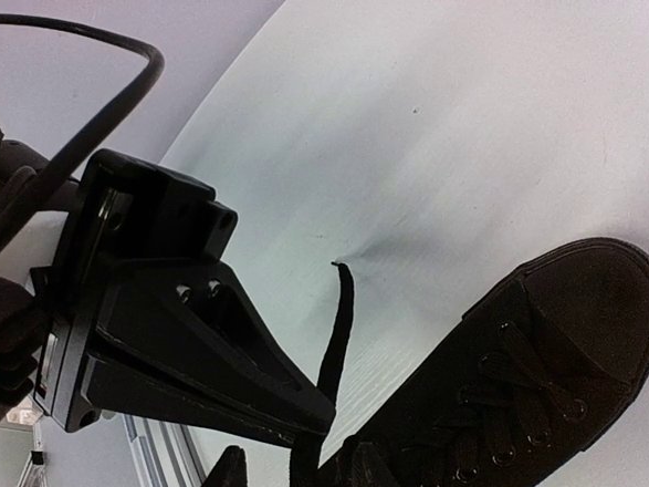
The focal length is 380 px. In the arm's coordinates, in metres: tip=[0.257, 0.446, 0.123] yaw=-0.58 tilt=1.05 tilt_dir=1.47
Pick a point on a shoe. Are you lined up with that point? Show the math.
Shoe: at (547, 360)
Spot straight below the gripper: (418, 439)
Offset right in the image ≈ 0.059 m
Offset up in the image ≈ 0.025 m
Image right, in the arm's axes = (cos(yaw), sin(yaw)) = (cos(-0.58), sin(-0.58)) = (0.836, -0.548)
Image up, in the arm's axes = (-sin(yaw), cos(yaw)) = (0.548, 0.836)
Move = offset right · image right + offset up · image up = 0.059 · (0.836, -0.548) + 0.025 · (0.548, 0.836) = (0.063, -0.011) m
New position = tip + move = (0.257, 0.446) + (0.063, -0.011) = (0.320, 0.435) m
Distance to move = √(0.063² + (-0.011)²) = 0.064 m
Lined up (within 0.02 m)? 0.064 ≥ 0.02, so no
